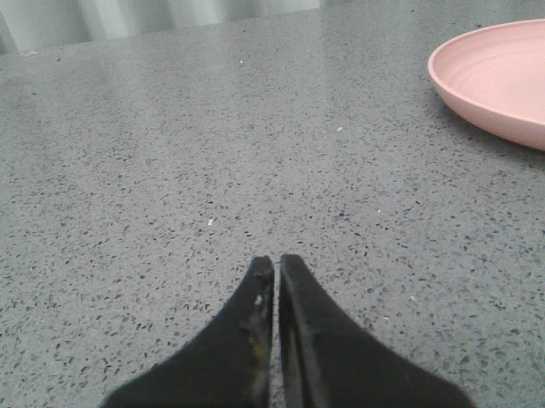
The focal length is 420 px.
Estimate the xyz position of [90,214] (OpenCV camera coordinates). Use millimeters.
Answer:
(-105, 16, 242)

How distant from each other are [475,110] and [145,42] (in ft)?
1.558

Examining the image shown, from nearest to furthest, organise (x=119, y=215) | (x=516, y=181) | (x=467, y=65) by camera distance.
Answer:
(x=516, y=181) < (x=119, y=215) < (x=467, y=65)

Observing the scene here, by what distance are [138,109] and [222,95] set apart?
0.247 ft

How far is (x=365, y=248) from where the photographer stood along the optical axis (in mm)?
191

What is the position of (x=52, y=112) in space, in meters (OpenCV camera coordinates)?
(-0.205, -0.069, 0.393)

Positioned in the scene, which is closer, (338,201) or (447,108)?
(338,201)

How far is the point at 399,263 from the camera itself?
0.595 ft

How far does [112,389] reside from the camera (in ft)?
0.490

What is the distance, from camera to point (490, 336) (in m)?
0.148

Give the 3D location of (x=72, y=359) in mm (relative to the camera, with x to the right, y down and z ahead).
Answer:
(-77, 66, 162)

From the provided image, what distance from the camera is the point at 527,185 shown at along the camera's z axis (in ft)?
0.701

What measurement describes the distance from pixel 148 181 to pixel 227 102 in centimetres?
12.5

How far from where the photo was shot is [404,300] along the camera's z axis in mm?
165

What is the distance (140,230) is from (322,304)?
0.161 metres

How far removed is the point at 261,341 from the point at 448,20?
503mm

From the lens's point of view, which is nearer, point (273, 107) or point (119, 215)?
point (119, 215)

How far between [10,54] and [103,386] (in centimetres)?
62.5

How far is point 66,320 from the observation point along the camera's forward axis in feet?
0.586

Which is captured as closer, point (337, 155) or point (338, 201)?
point (338, 201)

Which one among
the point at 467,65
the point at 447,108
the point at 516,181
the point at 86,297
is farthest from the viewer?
the point at 467,65

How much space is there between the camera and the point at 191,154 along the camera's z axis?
0.949 ft

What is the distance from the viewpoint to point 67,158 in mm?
308
